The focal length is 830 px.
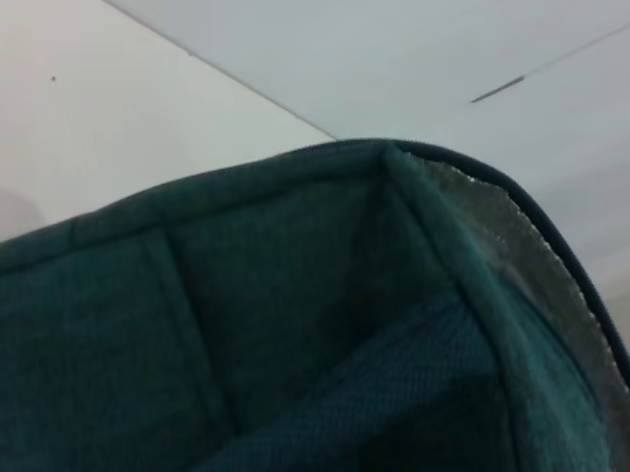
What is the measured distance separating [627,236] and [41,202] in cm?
96.0

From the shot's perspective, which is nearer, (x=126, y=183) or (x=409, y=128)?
(x=126, y=183)

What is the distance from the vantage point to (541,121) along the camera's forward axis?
70.5 cm

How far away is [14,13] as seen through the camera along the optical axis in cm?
36.1

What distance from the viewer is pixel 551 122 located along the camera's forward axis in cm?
71.4

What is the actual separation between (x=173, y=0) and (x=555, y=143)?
43.4 cm

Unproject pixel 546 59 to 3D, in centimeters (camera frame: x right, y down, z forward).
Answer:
(16.5, -12.6, 60.8)

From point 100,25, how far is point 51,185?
11.3 cm

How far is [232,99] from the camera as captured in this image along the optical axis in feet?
1.70

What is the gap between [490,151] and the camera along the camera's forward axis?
739 mm

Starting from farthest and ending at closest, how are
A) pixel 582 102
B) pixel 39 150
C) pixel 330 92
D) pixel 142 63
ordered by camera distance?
pixel 582 102 > pixel 330 92 > pixel 142 63 > pixel 39 150

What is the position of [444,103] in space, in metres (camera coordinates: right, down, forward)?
(0.096, -0.099, 0.630)

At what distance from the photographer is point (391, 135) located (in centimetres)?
65.7

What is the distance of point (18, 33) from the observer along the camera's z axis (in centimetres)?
35.8

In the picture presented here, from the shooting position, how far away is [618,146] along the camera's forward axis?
2.647 feet

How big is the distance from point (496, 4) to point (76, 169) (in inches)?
11.49

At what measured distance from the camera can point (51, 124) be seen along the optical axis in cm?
35.5

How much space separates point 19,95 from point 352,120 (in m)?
0.31

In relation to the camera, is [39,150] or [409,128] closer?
[39,150]

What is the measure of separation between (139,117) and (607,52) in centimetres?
37.0

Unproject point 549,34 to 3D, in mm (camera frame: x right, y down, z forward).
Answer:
(158, -136, 574)

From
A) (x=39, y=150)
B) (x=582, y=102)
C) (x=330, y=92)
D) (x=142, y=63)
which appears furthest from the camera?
(x=582, y=102)
